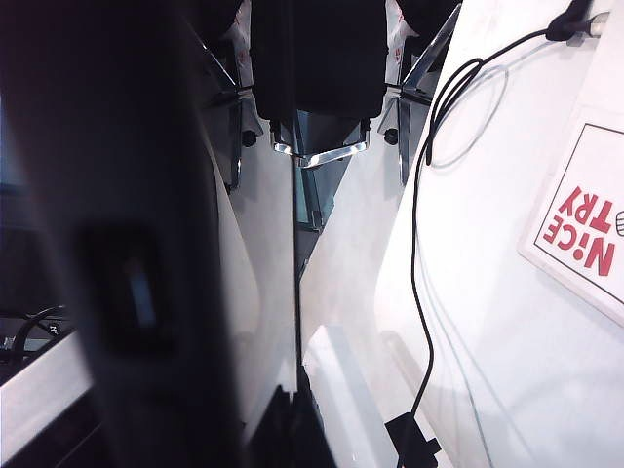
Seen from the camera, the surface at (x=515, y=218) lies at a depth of 0.32m.
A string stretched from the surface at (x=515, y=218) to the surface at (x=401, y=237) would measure 0.17m.
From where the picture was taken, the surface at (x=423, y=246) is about 0.44m away.
